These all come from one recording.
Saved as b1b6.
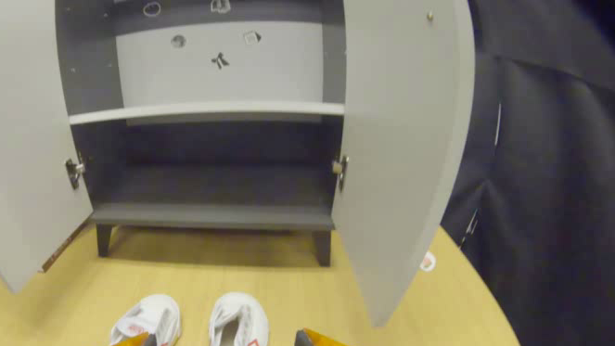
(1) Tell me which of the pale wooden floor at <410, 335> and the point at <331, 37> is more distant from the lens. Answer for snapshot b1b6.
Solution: The point at <331, 37>.
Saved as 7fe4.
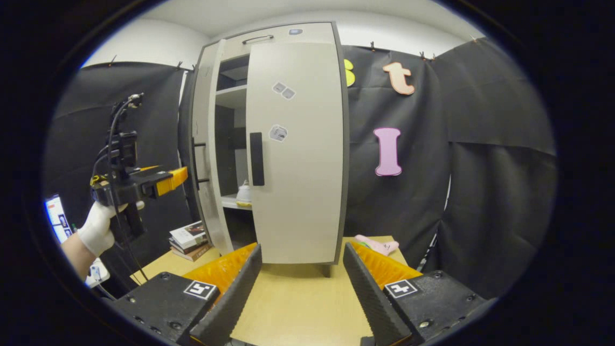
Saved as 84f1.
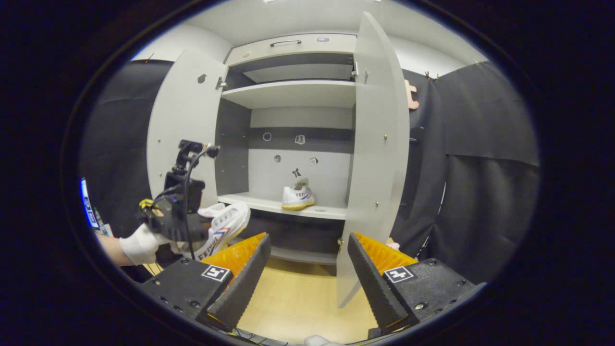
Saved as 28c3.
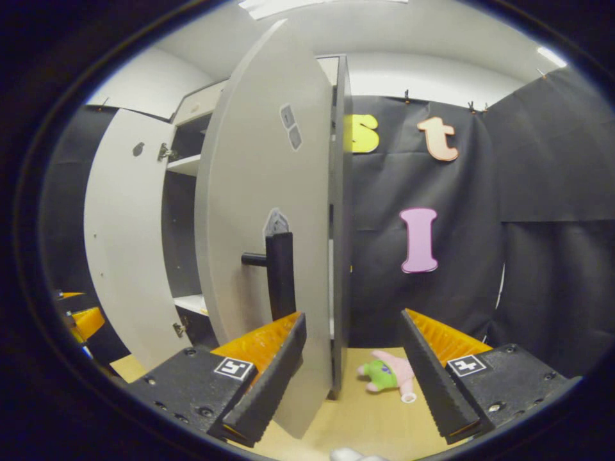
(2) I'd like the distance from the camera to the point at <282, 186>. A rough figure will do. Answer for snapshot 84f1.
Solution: 74 cm.
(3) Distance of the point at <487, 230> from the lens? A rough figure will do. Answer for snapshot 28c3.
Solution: 66 cm.
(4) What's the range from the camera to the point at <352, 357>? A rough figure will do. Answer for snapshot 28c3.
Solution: 71 cm.
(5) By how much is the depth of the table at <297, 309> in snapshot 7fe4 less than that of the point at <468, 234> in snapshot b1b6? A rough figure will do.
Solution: 86 cm.
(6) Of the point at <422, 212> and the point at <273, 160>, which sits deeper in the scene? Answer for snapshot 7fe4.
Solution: The point at <422, 212>.
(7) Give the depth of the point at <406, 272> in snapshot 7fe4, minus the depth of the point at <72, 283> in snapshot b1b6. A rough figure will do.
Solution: -31 cm.
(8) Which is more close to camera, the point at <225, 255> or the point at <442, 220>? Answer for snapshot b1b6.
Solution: The point at <225, 255>.
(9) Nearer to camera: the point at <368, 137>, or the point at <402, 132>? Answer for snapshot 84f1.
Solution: The point at <402, 132>.
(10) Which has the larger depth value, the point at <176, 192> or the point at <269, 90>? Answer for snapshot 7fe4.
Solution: The point at <176, 192>.
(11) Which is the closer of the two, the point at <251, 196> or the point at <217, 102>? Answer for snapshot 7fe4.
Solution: The point at <251, 196>.
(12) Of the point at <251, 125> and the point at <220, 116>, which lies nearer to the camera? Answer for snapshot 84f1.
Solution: The point at <220, 116>.
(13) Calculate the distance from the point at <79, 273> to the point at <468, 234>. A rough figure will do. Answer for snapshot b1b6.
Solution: 148 cm.
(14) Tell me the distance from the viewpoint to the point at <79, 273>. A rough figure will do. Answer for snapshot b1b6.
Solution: 42 cm.
